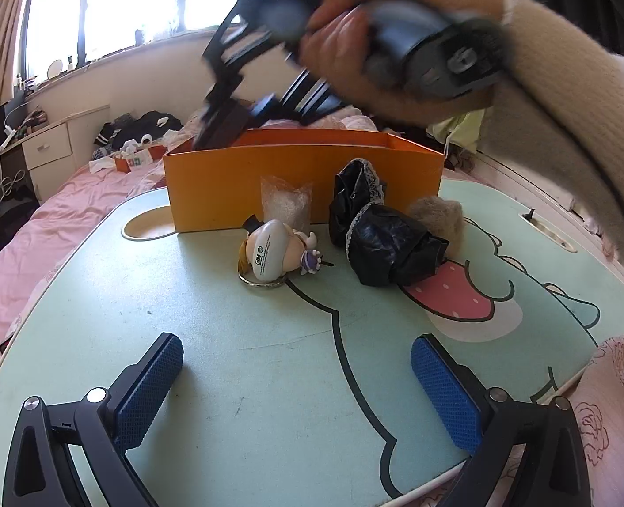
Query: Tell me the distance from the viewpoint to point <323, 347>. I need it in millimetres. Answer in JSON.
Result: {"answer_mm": 127}
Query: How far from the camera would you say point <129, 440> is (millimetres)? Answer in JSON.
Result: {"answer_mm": 53}
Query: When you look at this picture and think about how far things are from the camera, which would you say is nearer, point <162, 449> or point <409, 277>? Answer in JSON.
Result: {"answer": "point <162, 449>"}
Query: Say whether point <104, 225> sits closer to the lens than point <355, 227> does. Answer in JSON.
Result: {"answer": false}
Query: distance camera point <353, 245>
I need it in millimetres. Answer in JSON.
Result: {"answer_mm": 159}
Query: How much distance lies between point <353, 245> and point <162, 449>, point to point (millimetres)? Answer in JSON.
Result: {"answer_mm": 143}
